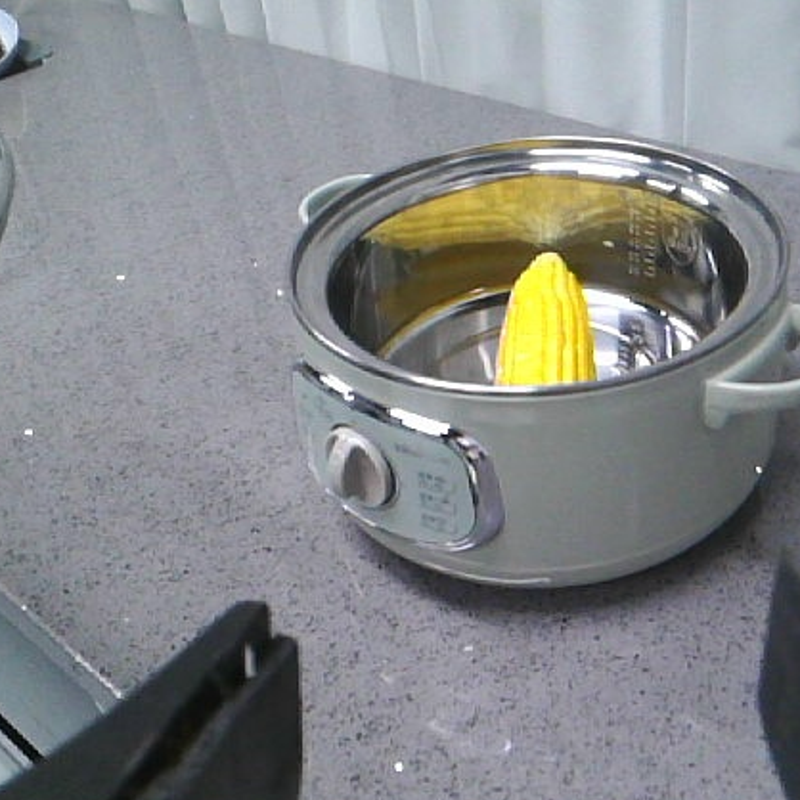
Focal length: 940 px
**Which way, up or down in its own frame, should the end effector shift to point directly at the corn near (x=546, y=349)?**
Move down.

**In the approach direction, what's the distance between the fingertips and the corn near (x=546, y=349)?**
340mm along the approach axis.

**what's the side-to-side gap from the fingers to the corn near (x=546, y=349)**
About 15mm to the right.

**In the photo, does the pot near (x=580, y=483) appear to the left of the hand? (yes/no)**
No.

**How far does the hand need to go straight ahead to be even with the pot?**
I'd say 256mm.

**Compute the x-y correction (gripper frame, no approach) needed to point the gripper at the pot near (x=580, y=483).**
It's 26mm to the right and 97mm down in the gripper's frame.

